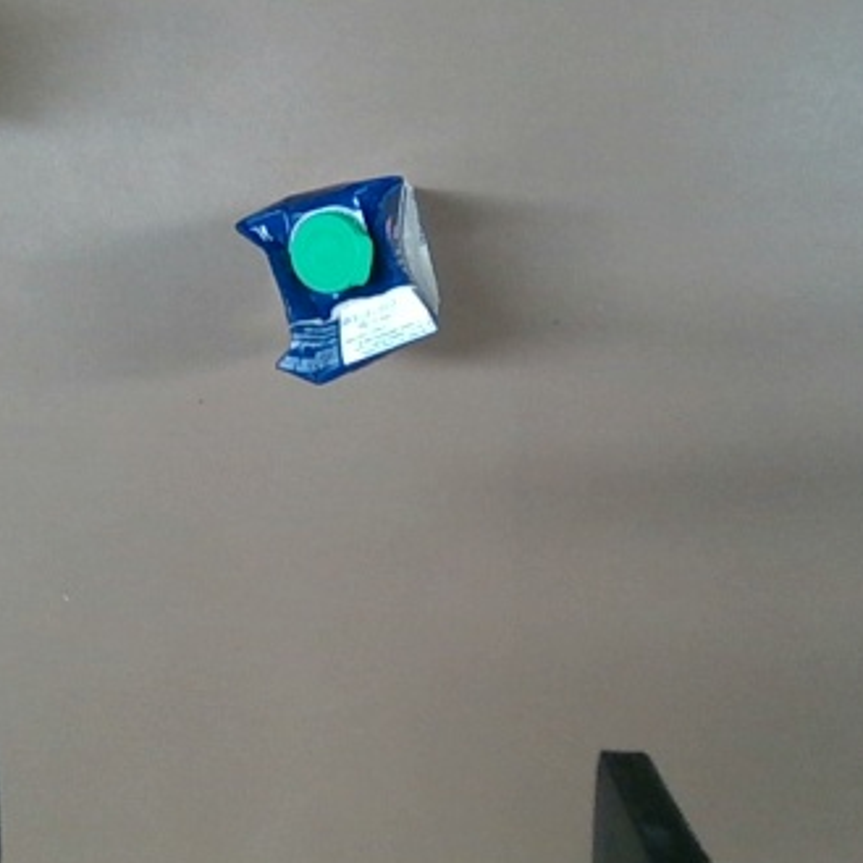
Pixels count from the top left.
Q1. How far away from the viewer does the green cap seen at [334, 247] sit, in inches? No need to be exact.
A1. ~15 inches

Q2. Could a parallel gripper set to 0.7 inches close around the green cap seen at [334, 247]? (yes/no)
A2. no

